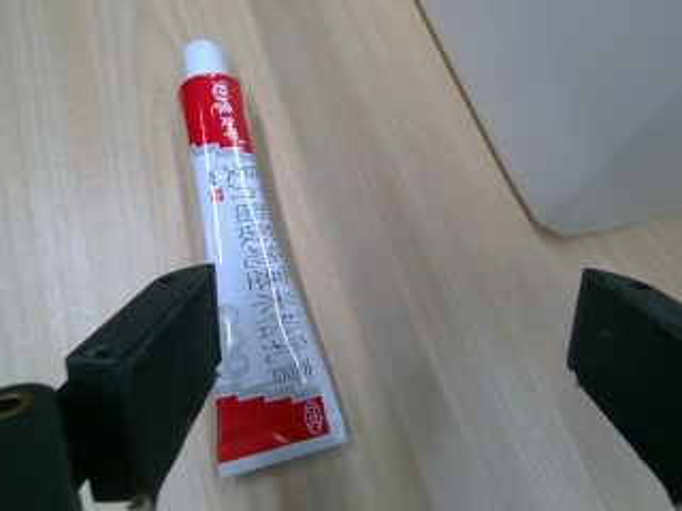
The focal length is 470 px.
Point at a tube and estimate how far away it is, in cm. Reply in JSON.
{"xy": [254, 277], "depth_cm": 12.7}
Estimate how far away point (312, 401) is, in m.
0.126
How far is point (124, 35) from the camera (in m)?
0.172
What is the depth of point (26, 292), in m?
0.134
